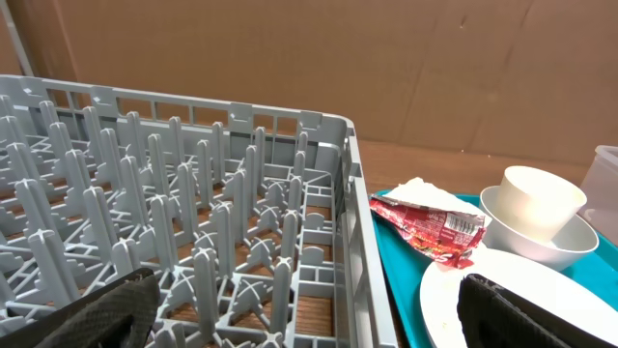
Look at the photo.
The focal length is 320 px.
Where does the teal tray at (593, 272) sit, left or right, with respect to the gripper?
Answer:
right
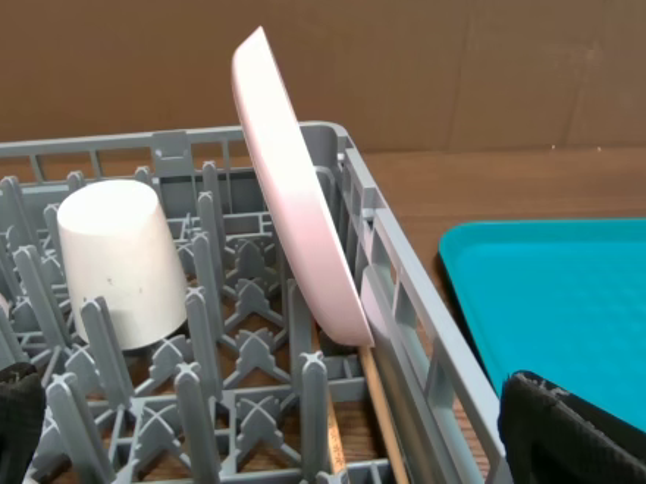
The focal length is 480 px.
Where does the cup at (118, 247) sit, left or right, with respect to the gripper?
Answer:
left
